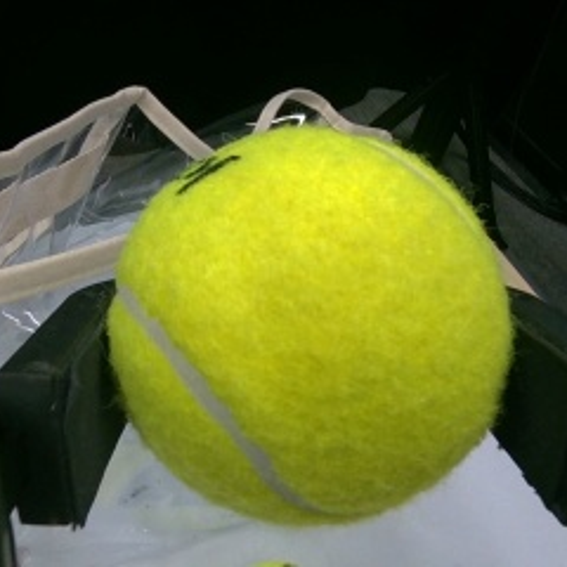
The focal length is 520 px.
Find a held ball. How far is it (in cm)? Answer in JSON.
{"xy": [310, 324], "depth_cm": 6.5}
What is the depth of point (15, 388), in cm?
6.7
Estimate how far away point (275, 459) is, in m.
0.069
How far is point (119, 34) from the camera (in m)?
1.138
